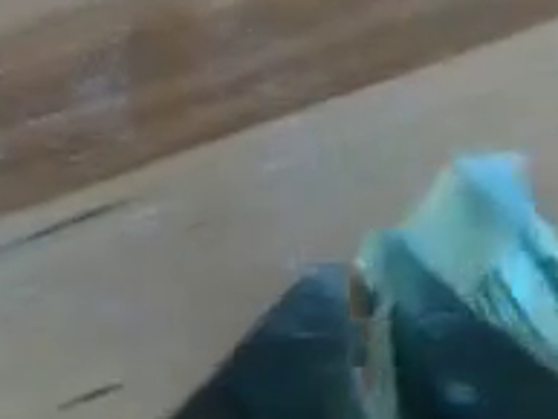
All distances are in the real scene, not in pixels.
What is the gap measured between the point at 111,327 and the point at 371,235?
32mm

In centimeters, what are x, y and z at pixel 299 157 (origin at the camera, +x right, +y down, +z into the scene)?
(0.2, -0.6, 10.6)

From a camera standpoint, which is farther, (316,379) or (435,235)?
(435,235)

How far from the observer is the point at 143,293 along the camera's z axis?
107 mm

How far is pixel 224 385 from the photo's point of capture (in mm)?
78

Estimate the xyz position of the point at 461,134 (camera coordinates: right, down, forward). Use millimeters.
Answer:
(21, -9, 109)

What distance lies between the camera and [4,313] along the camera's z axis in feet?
0.341

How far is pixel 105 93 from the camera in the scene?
0.099 meters

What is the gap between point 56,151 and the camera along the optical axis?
100 mm

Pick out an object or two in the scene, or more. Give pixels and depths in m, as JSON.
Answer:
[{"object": "packet", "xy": [487, 258], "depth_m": 0.113}]

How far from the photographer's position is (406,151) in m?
0.109

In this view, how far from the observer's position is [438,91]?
107 millimetres

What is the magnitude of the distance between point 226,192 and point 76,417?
0.104 feet

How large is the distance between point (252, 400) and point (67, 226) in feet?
0.121

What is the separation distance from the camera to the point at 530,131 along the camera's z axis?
111mm

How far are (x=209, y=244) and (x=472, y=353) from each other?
3.4 centimetres

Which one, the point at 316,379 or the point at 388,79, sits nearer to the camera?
the point at 316,379
